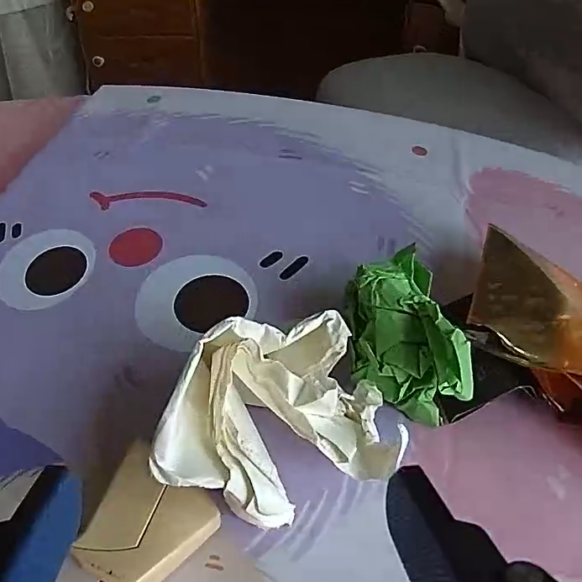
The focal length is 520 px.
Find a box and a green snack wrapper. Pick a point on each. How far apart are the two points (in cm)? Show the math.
Box: pixel (144, 528), depth: about 19.0 cm
Green snack wrapper: pixel (409, 350), depth: about 21.3 cm
Gap in the image plane: about 12.9 cm
Depth gap = 21.3 - 19.0 = 2.3 cm
Total distance = sqrt(gap in the image plane^2 + depth gap^2) = sqrt(12.9^2 + 2.3^2) = 13.1 cm
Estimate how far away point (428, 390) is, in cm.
21.9
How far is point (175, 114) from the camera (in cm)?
41.6
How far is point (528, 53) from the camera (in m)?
0.760
